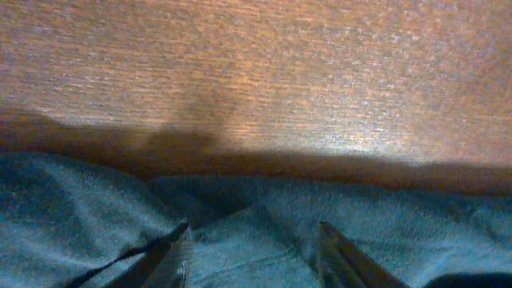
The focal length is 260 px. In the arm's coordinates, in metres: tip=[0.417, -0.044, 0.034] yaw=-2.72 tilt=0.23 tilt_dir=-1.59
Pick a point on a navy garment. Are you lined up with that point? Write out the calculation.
Navy garment: at (82, 213)
Spot straight below the gripper: (249, 206)
Gap right in the picture ≈ -0.071 m
Gap up in the picture ≈ 0.001 m
Picture right, in the arm's axes = (cos(yaw), sin(yaw)) = (cos(-2.72), sin(-2.72)) = (-0.912, -0.409)
Picture up, in the arm's axes = (-sin(yaw), cos(yaw)) = (0.409, -0.912)
Move = gap right × picture right + gap up × picture up = -0.071 × (-0.912, -0.409) + 0.001 × (0.409, -0.912) = (0.065, 0.028) m
New position = tip + move = (0.417, -0.044) + (0.065, 0.028) = (0.482, -0.016) m
Length of the move = √(0.065² + 0.028²) = 0.071 m
Lined up (within 0.02 m)? 0.071 ≥ 0.02, so no
